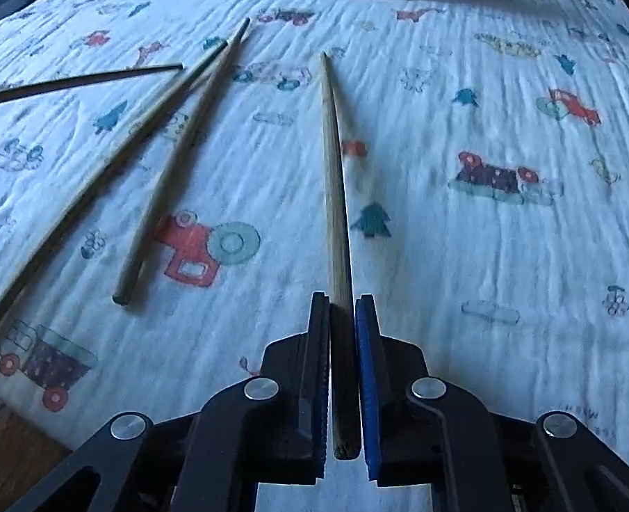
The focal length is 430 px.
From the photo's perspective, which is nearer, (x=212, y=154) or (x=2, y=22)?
(x=212, y=154)

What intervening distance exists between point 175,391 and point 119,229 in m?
0.082

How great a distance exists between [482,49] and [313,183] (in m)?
0.177

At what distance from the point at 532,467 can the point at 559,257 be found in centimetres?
12.1

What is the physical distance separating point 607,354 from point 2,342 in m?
0.243

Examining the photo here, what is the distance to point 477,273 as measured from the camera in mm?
158

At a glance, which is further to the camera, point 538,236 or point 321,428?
point 538,236

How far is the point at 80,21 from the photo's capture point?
1.118 feet

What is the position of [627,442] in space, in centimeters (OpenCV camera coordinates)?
(10.8, 7.1, 11.2)

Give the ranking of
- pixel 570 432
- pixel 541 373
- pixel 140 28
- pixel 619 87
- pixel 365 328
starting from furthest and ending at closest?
pixel 140 28
pixel 619 87
pixel 541 373
pixel 365 328
pixel 570 432

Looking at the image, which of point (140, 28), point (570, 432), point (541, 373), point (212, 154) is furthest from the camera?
point (140, 28)

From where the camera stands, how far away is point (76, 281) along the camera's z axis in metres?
0.164

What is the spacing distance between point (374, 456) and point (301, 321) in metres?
0.082

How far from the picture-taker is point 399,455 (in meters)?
0.071

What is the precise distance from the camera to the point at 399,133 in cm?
20.8

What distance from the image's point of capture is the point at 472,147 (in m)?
0.200

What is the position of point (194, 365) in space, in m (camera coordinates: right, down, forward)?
(-0.042, 0.039, 0.143)

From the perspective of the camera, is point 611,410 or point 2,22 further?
point 2,22

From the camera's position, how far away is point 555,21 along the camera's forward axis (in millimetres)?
300

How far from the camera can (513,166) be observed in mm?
192

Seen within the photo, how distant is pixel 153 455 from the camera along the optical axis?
2.72 inches

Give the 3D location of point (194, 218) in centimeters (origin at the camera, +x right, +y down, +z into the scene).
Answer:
(-5.2, -1.5, 18.1)

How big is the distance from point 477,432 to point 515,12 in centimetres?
37.7
